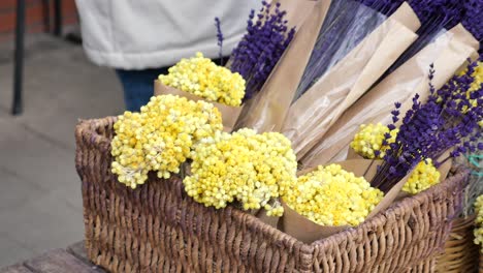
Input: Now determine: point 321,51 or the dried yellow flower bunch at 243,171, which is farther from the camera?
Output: Point 321,51 is further.
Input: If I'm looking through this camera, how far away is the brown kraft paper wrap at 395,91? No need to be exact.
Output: The camera is 1.4 metres from the brown kraft paper wrap at 395,91.
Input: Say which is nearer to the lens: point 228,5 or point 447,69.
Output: Looks like point 447,69.
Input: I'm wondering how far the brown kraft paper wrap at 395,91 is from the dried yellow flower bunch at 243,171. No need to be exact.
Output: The distance is about 0.3 metres.
